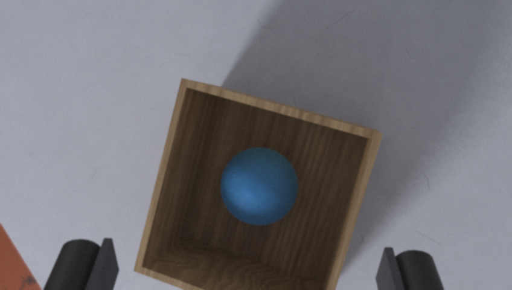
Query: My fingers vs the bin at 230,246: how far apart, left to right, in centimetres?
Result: left by 1.4 cm
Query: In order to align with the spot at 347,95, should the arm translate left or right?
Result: right
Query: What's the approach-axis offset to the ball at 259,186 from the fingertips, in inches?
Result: 3.6 in
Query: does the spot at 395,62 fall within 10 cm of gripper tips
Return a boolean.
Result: false
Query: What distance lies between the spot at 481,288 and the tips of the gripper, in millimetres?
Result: 182 mm
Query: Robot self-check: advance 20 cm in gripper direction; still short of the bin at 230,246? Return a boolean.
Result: false
